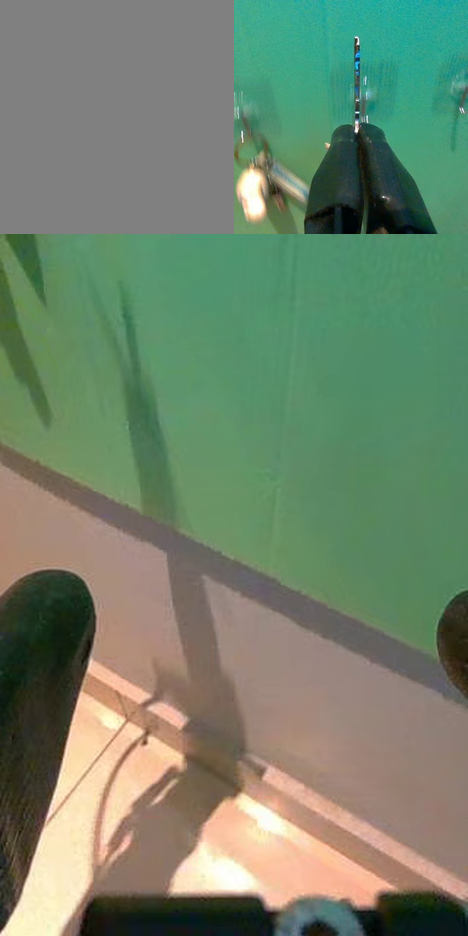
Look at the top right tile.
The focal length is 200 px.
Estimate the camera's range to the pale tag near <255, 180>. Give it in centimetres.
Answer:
I'd say 16.5 centimetres.
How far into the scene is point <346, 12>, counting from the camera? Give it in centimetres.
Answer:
13.3 centimetres, roughly.
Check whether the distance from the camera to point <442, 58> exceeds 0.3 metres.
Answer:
no
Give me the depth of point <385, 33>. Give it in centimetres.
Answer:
I'd say 14.4 centimetres.
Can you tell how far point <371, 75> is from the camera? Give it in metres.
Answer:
0.160 metres from the camera.
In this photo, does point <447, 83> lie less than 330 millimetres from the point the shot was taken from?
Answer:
yes
